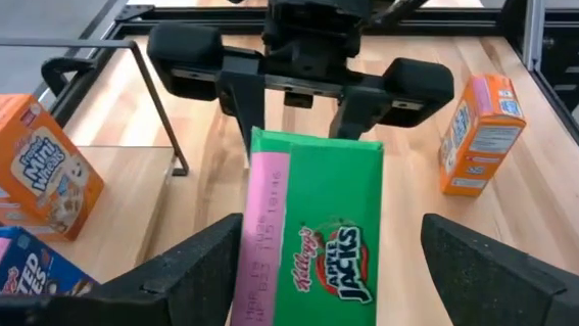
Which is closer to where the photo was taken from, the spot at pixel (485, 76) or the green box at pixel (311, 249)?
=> The green box at pixel (311, 249).
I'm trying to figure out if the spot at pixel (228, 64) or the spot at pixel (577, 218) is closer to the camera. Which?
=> The spot at pixel (228, 64).
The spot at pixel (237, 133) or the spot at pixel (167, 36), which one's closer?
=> The spot at pixel (167, 36).
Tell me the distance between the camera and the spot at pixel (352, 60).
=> 57.2 cm.
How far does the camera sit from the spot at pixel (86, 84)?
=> 54.0 cm.
